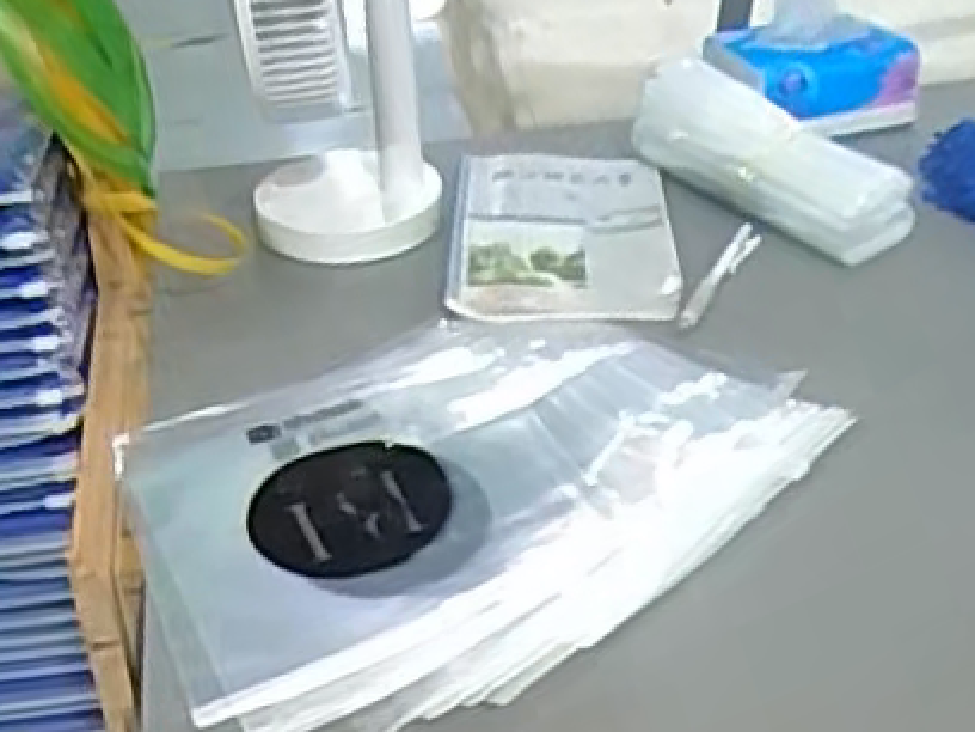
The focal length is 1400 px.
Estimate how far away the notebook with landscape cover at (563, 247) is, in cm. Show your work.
Endpoints: (449, 240), (675, 240)
Actual size ≈ 14.8 cm
Size in the image = 675 − 449 = 226 px
Depth = focal length × actual size ÷ size in the image = 1400 × 14.8 ÷ 226 = 91.7 cm
